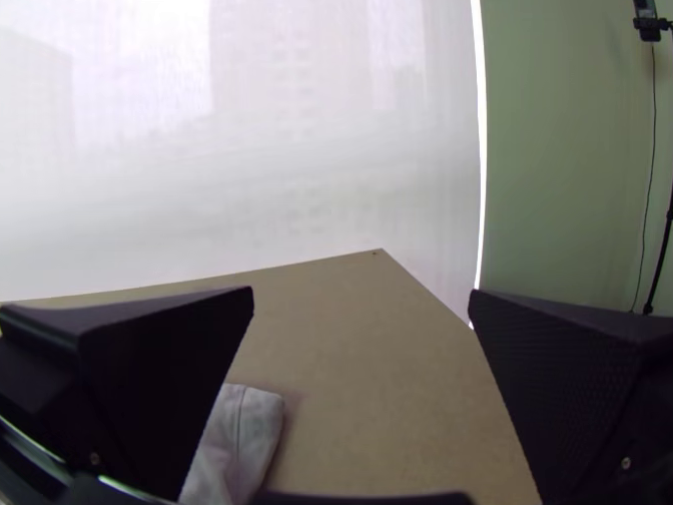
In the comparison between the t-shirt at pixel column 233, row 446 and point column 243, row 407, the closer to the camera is the t-shirt at pixel column 233, row 446.
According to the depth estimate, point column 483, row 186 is 27.5 inches from the camera.
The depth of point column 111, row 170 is 19.0 inches.
